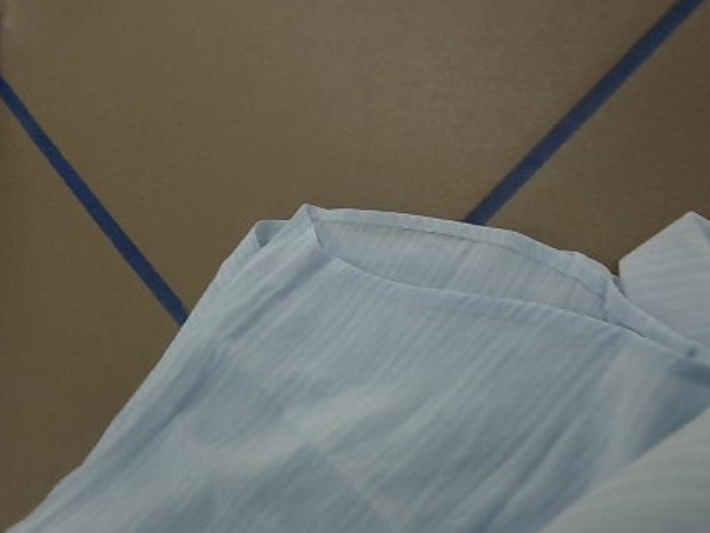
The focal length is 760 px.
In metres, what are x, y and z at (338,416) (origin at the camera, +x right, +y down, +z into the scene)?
(-0.008, 0.072, 0.364)

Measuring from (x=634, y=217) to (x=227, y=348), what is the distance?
0.210 meters

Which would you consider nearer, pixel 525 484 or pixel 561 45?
pixel 525 484

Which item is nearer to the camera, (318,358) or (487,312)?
(487,312)

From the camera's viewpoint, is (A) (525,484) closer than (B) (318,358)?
Yes

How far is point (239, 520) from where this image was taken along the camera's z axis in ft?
1.194

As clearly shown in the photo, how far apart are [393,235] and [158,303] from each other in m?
0.142

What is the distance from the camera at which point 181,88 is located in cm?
47.8

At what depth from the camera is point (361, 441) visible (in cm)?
35.5

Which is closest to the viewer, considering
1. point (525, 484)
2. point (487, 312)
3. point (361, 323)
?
point (525, 484)

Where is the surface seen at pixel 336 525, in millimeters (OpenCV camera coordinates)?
(-8, 118, 345)

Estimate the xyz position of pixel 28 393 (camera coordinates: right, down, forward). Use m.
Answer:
(-0.190, 0.074, 0.442)

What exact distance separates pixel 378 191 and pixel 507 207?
0.069 m

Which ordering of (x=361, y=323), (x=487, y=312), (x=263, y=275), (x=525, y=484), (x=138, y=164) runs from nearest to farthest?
(x=525, y=484) < (x=487, y=312) < (x=361, y=323) < (x=263, y=275) < (x=138, y=164)

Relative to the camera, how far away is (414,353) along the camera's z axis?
36.1 cm

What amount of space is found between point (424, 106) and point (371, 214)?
66 millimetres

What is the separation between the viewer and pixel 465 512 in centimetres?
32.7

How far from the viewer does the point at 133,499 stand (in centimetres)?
38.8

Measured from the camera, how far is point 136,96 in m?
0.490

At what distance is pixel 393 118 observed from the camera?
1.357 ft

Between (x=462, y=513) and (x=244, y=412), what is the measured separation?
122 mm

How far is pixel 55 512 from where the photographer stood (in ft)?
1.325

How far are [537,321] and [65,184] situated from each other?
1.024 feet
